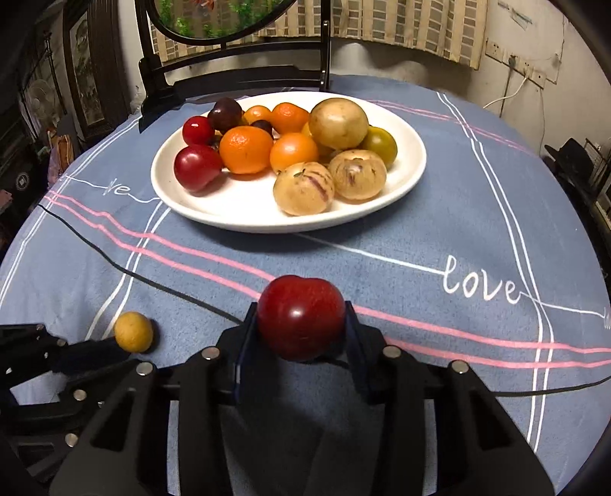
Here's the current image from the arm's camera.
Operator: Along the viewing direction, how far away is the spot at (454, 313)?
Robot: 11.6 cm
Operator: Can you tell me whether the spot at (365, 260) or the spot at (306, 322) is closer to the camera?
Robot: The spot at (306, 322)
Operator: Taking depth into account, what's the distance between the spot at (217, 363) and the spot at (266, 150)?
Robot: 15.7 cm
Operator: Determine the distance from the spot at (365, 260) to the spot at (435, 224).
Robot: 6.6 cm
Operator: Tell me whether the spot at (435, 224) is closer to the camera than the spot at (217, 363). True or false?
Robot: False
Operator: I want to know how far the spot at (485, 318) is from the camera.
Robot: 10.9 cm
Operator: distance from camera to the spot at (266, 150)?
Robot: 17.3 cm
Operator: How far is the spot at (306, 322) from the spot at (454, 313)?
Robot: 9.4 cm
